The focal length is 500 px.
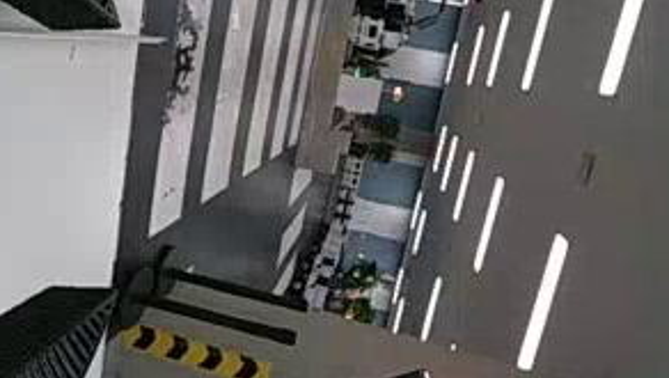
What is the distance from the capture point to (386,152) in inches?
598.54

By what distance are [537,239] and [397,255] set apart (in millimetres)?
10717

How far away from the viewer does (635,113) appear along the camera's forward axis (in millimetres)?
3446

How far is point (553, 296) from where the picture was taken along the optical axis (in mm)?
4146

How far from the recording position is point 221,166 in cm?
360.1

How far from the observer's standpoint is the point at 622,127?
359.7 centimetres

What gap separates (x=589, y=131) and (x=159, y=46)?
11.292ft

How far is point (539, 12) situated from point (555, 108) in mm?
1987

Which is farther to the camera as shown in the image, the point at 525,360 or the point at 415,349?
the point at 525,360

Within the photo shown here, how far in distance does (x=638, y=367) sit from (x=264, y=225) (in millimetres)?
3842

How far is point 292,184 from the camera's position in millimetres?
6969

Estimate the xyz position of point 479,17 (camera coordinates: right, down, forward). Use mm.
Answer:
(3194, -3820, 11037)

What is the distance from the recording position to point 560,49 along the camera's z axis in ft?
17.29

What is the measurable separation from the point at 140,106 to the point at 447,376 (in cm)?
220.6

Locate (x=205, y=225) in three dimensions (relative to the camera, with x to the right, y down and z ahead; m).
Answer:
(-0.946, 0.265, 3.572)

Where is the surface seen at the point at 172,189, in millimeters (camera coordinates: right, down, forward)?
(-932, -1, 2798)

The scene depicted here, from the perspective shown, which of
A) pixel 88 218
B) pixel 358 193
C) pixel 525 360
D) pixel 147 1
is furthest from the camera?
pixel 358 193

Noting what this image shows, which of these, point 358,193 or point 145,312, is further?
point 358,193

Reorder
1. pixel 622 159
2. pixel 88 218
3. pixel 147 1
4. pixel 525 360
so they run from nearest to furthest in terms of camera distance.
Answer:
1. pixel 88 218
2. pixel 147 1
3. pixel 622 159
4. pixel 525 360

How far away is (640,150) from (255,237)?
356.1cm

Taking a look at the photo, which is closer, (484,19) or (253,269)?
(253,269)

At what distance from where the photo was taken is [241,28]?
3.33 m

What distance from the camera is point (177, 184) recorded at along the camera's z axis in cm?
286.2
